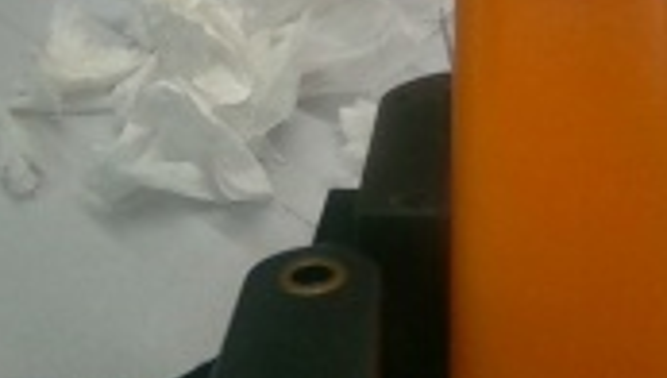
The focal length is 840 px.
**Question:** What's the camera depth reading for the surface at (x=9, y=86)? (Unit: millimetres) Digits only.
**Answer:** 314

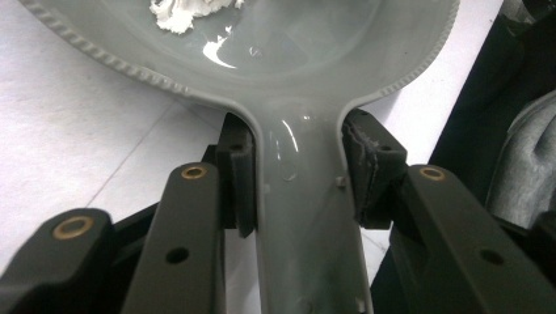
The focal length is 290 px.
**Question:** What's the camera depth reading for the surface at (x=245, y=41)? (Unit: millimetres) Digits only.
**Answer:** 105

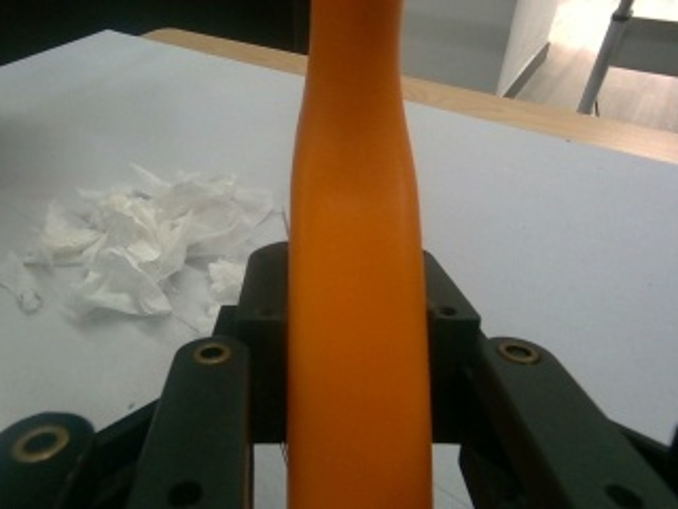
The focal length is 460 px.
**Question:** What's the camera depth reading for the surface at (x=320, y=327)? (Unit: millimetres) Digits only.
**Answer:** 73

